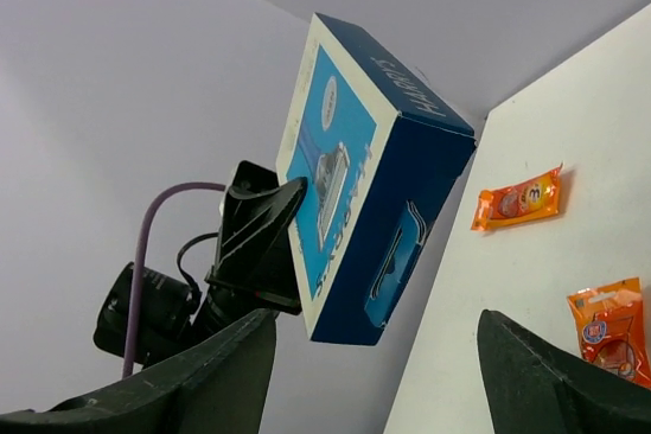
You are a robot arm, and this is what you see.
For alignment with the orange razor packet at x=607, y=311, the direction of travel is right.
The forward offset of the blue card pack from the gripper's fingertips along the gripper's axis is 0.06 meters.
